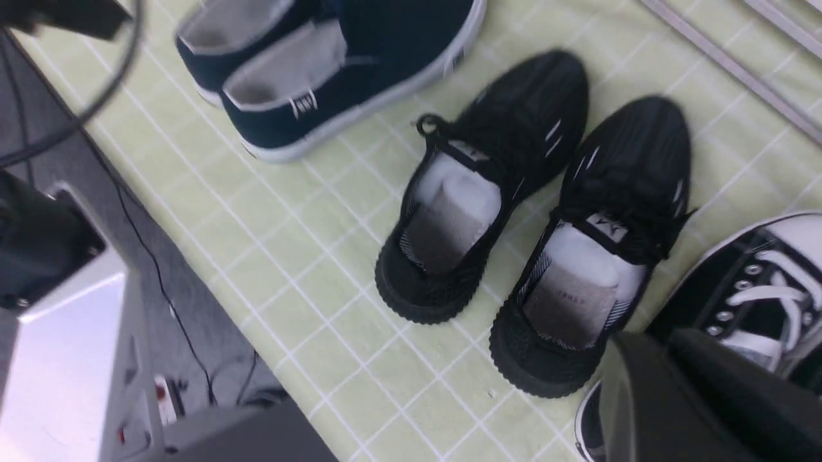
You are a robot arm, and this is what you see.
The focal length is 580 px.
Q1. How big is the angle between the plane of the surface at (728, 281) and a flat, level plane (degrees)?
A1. 48°

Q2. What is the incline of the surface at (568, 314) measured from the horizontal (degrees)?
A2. 13°

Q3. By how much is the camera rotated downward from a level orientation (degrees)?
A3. 71°

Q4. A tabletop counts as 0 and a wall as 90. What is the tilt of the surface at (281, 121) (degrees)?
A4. 81°

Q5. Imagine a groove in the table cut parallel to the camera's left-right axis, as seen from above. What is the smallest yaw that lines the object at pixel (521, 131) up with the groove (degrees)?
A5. 54°

